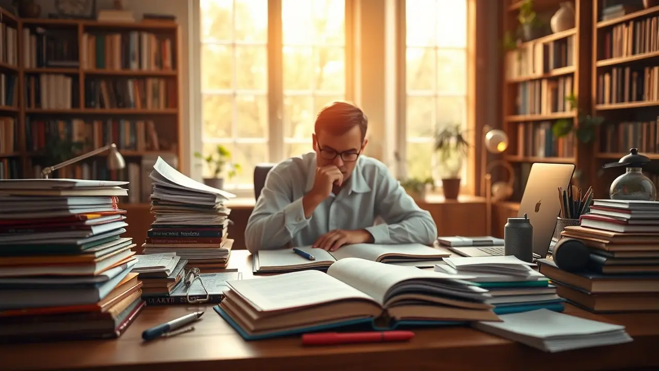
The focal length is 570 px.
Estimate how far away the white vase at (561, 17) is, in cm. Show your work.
Opposite edges: (562, 2), (562, 31)
Physical size parallel to the image plane ≈ 19.5 cm
Apparent size = 31 − 2 = 29 px
Distance from the camera = focal length × physical size ÷ apparent size = 570 × 19.5 ÷ 29 = 383.3 cm
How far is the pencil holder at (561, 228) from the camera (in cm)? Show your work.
Opposite edges: (552, 240), (579, 220)
Physical size parallel to the image plane ≈ 9.3 cm
Apparent size = √((579 − 552)² + (240 − 220)²) = 34 px
Distance from the camera = focal length × physical size ÷ apparent size = 570 × 9.3 ÷ 34 = 155.9 cm
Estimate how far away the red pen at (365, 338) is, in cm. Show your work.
Opposite edges: (301, 339), (414, 335)
Physical size parallel to the image plane ≈ 18.5 cm
Apparent size = √((414 − 301)² + (339 − 335)²) = 113 px
Distance from the camera = focal length × physical size ÷ apparent size = 570 × 18.5 ÷ 113 = 93.3 cm
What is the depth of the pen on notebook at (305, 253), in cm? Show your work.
Opposite edges: (292, 249), (315, 260)
Physical size parallel to the image plane ≈ 7.2 cm
Apparent size = √((315 − 292)² + (260 − 249)²) = 25 px
Distance from the camera = focal length × physical size ÷ apparent size = 570 × 7.2 ÷ 25 = 164.2 cm
